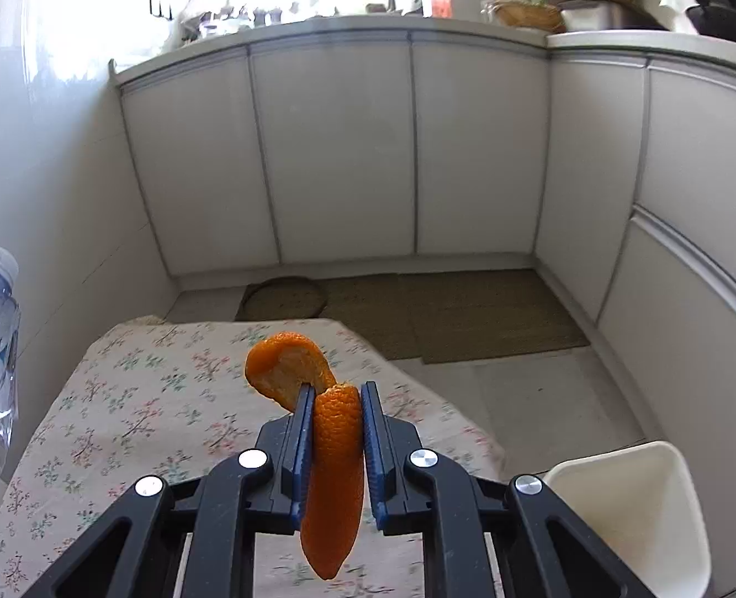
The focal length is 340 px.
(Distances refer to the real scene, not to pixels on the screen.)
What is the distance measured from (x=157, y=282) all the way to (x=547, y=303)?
3.943 feet

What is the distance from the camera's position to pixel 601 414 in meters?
0.600

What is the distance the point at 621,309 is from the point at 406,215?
0.620 m

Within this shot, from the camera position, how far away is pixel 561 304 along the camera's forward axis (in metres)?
0.924

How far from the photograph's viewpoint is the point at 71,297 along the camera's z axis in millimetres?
539

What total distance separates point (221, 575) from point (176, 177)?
100.7 centimetres

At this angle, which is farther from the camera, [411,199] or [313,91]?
[411,199]

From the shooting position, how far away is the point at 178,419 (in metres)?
0.330

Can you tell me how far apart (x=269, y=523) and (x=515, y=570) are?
0.183 feet

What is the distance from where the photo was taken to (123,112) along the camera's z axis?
0.669 metres

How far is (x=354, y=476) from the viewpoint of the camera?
0.099 metres

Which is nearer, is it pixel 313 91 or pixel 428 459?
pixel 428 459

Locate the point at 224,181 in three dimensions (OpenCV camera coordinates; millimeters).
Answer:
(-387, -327, 837)

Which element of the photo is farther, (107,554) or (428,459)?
(428,459)

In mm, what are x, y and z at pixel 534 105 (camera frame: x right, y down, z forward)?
(471, -536, 752)

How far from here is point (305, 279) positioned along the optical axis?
3.478ft

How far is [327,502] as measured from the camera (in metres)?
0.095

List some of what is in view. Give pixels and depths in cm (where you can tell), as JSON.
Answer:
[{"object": "curled orange peel", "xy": [332, 471], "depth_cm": 9.7}, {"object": "table", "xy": [152, 416], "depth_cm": 33.0}, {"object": "brown mat", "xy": [456, 316], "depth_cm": 90.5}, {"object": "white trash bin", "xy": [633, 515]}]
